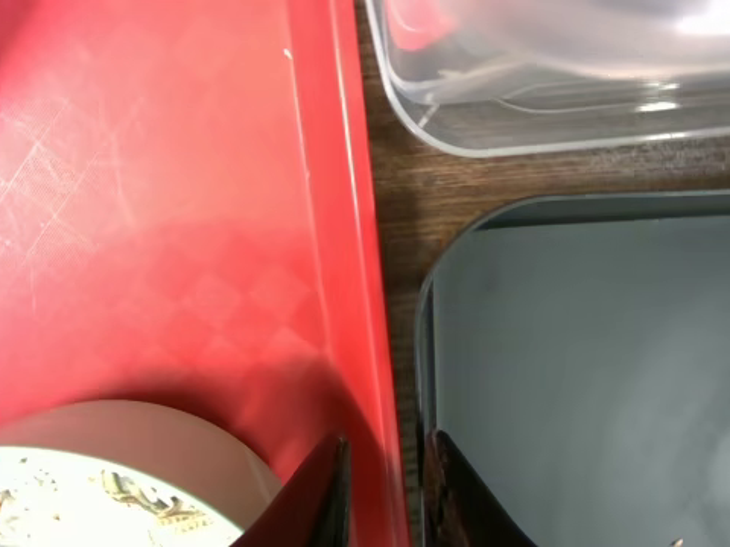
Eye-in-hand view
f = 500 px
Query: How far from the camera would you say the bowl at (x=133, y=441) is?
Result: Looks like 11.8 cm.
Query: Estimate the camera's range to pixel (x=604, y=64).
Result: Around 12.0 cm.
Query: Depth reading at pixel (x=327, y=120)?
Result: Depth: 11.8 cm.
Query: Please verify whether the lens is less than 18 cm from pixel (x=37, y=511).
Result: yes
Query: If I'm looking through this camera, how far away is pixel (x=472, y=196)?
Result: Pixel (x=472, y=196) sits about 12.7 cm away.
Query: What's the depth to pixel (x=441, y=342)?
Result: The depth is 13.5 cm.
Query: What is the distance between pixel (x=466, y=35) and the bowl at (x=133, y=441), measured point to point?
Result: ~12.4 cm
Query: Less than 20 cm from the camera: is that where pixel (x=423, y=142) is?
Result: yes
